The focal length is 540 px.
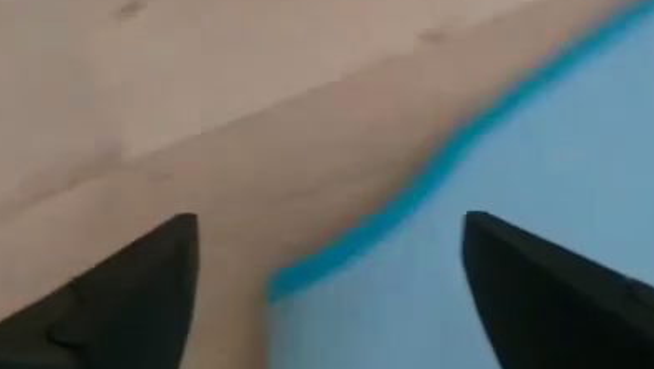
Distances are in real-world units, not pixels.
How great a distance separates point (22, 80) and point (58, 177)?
2.5 centimetres

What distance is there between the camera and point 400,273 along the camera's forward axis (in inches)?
5.86

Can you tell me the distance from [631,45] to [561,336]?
13.3 cm

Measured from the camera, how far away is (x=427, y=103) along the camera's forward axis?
154 mm

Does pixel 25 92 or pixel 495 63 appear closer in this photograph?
pixel 25 92

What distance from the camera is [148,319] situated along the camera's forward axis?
7.7 centimetres

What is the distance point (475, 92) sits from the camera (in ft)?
0.521

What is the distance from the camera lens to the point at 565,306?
0.256ft

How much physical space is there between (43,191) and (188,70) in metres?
0.046

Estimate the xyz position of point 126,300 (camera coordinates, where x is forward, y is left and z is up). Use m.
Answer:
(0.069, 0.026, -0.015)

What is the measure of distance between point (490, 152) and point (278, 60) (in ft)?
0.219

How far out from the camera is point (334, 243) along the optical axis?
0.473 ft

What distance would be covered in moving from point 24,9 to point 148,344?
9.6 cm

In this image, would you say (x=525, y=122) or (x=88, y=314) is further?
(x=525, y=122)

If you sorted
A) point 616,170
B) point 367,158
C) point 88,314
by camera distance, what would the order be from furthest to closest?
point 616,170, point 367,158, point 88,314

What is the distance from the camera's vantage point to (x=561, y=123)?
0.166m

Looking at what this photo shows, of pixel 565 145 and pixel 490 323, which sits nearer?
pixel 490 323

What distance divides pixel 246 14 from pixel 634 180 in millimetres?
128

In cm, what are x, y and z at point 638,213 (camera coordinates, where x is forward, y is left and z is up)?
(17.2, -9.5, -0.9)

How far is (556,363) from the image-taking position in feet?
0.265

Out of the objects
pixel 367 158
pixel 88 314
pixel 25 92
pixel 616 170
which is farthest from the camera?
pixel 616 170

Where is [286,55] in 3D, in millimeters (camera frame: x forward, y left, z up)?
(143, 11, 35)

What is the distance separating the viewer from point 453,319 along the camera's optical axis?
6.01 inches
